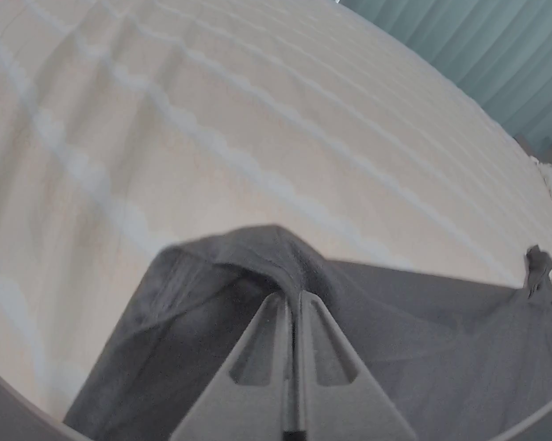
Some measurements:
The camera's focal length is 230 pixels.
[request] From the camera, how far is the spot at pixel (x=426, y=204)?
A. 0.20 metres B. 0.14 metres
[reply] A. 0.20 metres
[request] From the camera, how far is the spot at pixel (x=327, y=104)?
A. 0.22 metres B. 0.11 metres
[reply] A. 0.22 metres
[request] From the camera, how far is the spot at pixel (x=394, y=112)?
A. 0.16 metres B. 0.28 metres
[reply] B. 0.28 metres
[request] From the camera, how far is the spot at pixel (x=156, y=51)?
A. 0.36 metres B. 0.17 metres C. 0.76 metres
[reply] B. 0.17 metres
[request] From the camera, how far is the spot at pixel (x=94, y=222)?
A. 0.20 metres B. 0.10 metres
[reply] B. 0.10 metres
